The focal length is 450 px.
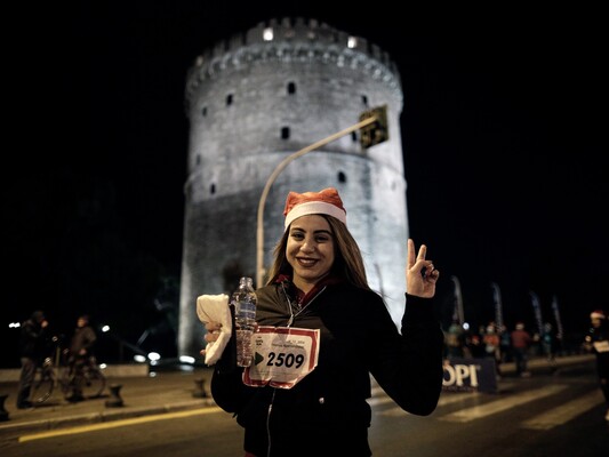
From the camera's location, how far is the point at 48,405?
30.0 ft

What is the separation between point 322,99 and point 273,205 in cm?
701

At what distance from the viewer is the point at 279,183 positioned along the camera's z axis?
26.1m

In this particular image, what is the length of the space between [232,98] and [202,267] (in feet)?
34.5

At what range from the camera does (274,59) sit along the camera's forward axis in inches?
1086

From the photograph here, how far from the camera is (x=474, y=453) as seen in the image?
16.9ft

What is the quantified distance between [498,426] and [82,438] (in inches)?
233

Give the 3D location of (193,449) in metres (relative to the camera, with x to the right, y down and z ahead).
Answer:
(-1.35, 2.69, 5.53)

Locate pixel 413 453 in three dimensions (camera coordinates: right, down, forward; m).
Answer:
(1.24, 2.57, 5.20)

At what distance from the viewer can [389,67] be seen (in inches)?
1190

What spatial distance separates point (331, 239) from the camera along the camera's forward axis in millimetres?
2248

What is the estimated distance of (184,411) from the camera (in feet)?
29.0

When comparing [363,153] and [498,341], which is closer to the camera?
[498,341]

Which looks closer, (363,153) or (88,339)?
(88,339)

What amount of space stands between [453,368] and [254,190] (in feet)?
57.5

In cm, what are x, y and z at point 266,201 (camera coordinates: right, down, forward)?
(-218, -155, 2611)

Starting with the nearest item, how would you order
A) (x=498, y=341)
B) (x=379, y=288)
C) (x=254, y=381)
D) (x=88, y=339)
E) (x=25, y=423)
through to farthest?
(x=254, y=381), (x=25, y=423), (x=88, y=339), (x=498, y=341), (x=379, y=288)

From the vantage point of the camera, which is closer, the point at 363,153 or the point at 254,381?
the point at 254,381

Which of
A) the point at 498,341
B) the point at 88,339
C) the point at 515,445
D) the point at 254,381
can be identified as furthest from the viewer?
the point at 498,341

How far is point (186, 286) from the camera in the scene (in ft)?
92.6

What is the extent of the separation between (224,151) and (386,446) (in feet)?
77.7

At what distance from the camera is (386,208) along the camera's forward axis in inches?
1094

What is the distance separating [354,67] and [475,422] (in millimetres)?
25200
